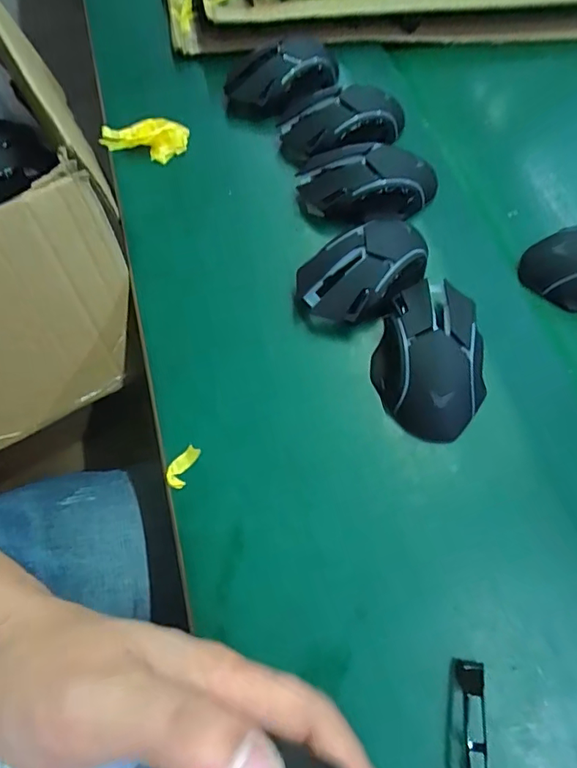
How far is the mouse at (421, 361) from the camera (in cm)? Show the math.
Opposite edges: (425, 279), (426, 442)
Actual span ≈ 11.7 cm
Apparent span = sqrt((426 - 425)^2 + (442 - 279)^2) = 163 px
Focal length ≈ 490 px
Depth = focal length * actual span / apparent span = 490 * 11.7 / 163 = 35.2 cm
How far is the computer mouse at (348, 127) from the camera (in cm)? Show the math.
Opposite edges: (279, 140), (402, 108)
Actual span ≈ 11.4 cm
Apparent span = sqrt((402 - 279)^2 + (140 - 108)^2) = 127 px
Depth = focal length * actual span / apparent span = 490 * 11.4 / 127 = 44.0 cm
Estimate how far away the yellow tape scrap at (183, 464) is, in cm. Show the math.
Opposite edges: (191, 445), (170, 488)
Actual span ≈ 3.2 cm
Apparent span = sqrt((191 - 170)^2 + (488 - 445)^2) = 48 px
Depth = focal length * actual span / apparent span = 490 * 3.2 / 48 = 32.7 cm
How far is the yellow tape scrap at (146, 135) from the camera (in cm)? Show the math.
Opposite edges: (101, 126), (187, 147)
Actual span ≈ 8.2 cm
Apparent span = sqrt((187 - 101)^2 + (147 - 126)^2) = 89 px
Depth = focal length * actual span / apparent span = 490 * 8.2 / 89 = 45.1 cm
